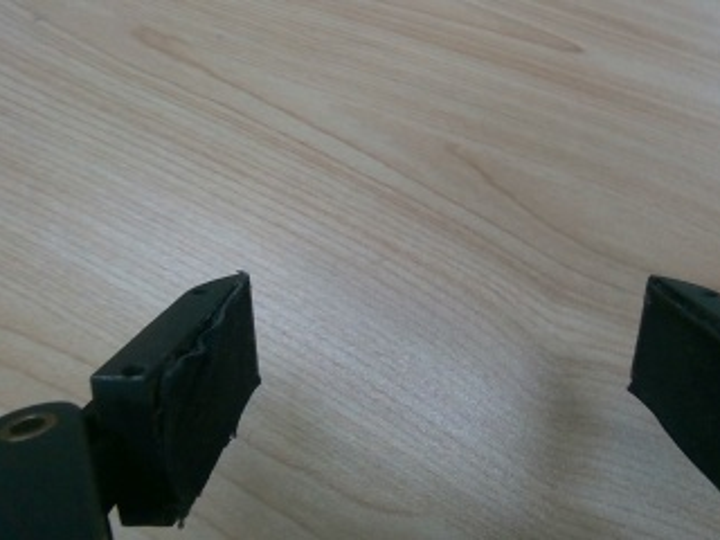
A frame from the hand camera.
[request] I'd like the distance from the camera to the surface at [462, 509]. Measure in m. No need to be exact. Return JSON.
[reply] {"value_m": 0.11}
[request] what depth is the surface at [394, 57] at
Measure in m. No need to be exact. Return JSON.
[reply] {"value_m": 0.16}
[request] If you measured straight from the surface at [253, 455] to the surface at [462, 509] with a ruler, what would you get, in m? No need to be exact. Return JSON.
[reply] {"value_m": 0.05}
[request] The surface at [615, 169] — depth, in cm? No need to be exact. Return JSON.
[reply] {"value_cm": 14}
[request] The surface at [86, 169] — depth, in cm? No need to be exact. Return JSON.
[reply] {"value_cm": 15}
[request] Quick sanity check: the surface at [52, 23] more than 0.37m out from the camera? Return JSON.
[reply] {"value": false}
